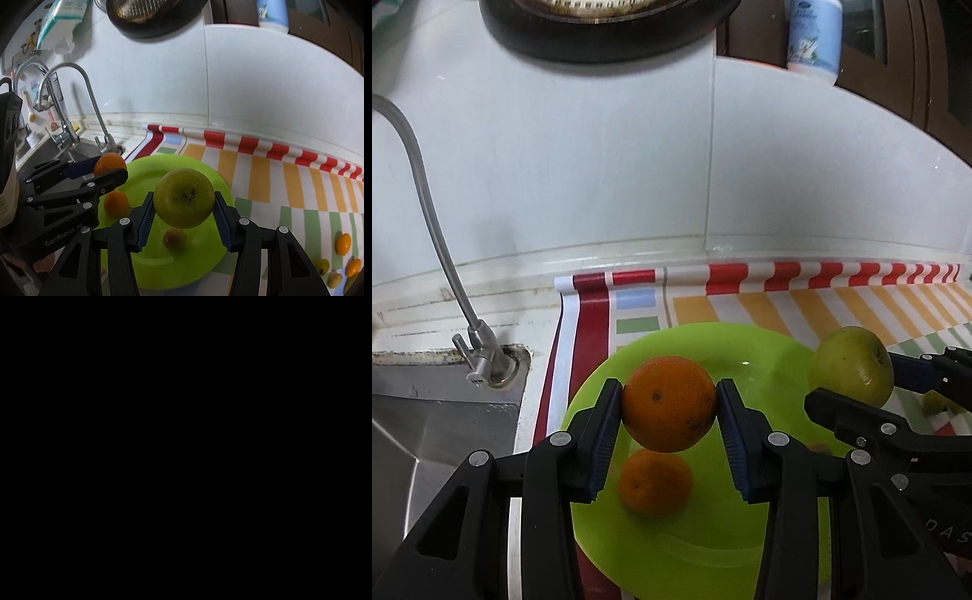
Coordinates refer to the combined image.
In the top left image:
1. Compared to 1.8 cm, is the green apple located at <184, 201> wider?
Yes.
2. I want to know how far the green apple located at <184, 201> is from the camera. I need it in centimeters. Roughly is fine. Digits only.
9
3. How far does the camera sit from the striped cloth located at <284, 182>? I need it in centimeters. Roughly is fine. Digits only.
20
